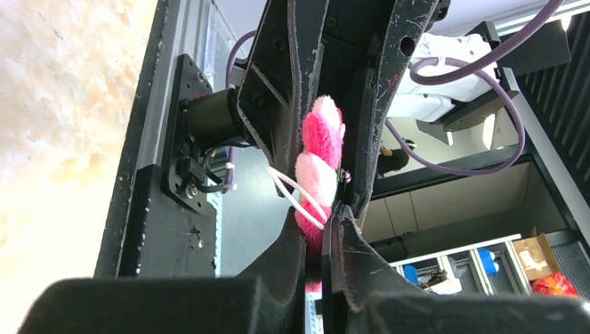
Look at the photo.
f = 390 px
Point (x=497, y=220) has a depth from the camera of 392 cm.
